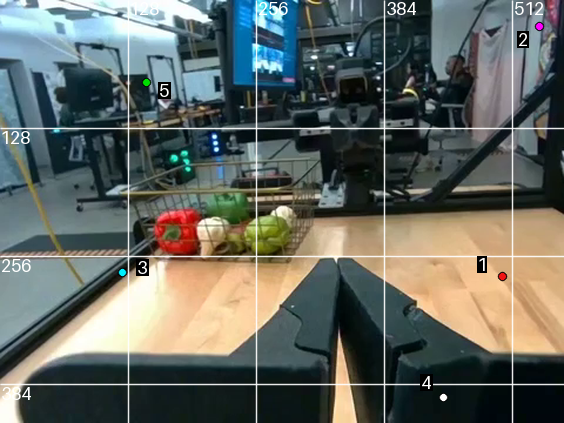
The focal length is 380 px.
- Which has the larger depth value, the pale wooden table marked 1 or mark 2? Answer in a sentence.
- It would be mark 2.
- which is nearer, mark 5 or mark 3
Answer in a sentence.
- Mark 3 is nearer the lens.
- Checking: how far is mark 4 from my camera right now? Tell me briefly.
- Approximately 4 cm.
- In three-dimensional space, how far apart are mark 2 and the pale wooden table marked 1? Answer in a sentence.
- They're about 481 cm apart.
